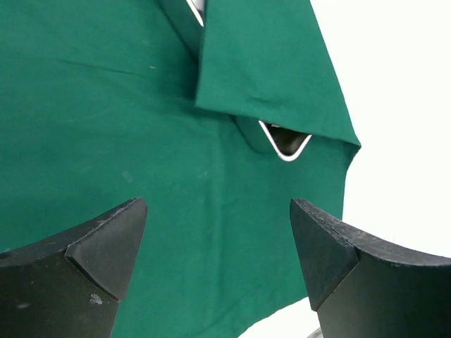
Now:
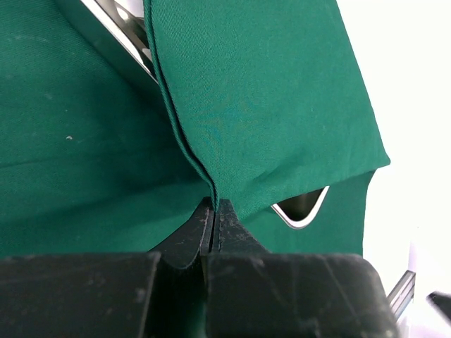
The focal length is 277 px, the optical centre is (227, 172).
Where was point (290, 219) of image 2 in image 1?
[278, 149]
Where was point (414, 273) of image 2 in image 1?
hidden
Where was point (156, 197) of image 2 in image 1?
[192, 119]
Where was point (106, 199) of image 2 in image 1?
[165, 110]
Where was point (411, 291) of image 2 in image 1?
hidden
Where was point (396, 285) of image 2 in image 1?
hidden
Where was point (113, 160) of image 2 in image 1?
[172, 88]
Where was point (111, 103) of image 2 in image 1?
[175, 54]
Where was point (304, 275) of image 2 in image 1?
on the gripper
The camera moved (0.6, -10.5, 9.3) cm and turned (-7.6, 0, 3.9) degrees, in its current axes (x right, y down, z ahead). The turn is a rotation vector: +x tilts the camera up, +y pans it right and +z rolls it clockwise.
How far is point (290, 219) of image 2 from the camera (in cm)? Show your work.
Same point in image 1: (278, 149)
Lens distortion: small
With the camera's turn undone = (278, 149) rotated by (7.6, 0, -3.9) degrees = (276, 108)
Parallax in y = 108 - 219 = -111 px
Pixels from centre = 108 - 172 = -64 px
Depth = (focal length * move down - pixels from centre * move ahead) / parallax = (277 * (-10.5) - (-64) * 9.3) / (-111) = (-2908.5 - (-595.2)) / (-111) = -2313.3 / (-111) = 20.8 cm
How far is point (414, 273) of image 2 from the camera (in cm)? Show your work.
Same point in image 1: hidden, so can't triangulate
Depth by eye ~ 66.4 cm
